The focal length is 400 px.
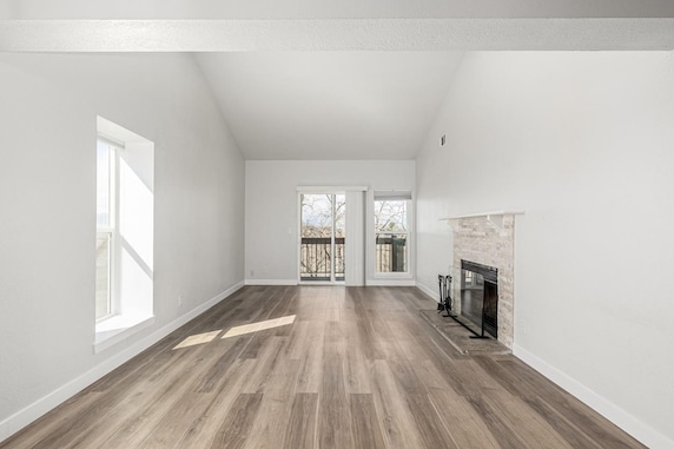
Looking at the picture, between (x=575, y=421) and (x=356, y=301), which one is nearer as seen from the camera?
(x=575, y=421)

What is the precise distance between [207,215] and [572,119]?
461 cm

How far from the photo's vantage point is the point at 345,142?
7751 millimetres

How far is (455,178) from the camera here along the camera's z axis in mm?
5754

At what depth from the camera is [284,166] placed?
8.53 metres

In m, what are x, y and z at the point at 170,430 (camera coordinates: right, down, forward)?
(-0.96, 1.19, 2.28)

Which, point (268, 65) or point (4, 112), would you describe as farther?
point (268, 65)

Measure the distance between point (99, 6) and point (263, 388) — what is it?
8.21 ft

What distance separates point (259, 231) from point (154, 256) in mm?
4478

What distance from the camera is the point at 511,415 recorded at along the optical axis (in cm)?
253

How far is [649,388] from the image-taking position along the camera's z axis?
2213 millimetres

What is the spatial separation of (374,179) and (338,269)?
211 cm

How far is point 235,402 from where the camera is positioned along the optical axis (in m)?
2.67

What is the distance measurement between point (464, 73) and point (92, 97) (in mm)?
4397

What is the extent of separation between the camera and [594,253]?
2694mm

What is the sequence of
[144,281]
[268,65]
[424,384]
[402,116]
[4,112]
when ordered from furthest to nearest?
[402,116] > [268,65] > [144,281] > [424,384] > [4,112]

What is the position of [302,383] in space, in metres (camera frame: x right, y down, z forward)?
(-0.26, 1.20, 3.01)

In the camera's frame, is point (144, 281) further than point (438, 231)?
No

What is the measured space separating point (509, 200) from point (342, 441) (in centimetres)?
280

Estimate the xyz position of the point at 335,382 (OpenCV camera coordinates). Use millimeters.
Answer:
(-16, 1199, 3041)

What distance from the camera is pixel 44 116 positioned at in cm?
249

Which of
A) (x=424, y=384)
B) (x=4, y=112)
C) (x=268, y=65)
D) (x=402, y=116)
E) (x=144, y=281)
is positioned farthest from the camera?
(x=402, y=116)

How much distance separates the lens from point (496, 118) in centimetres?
432
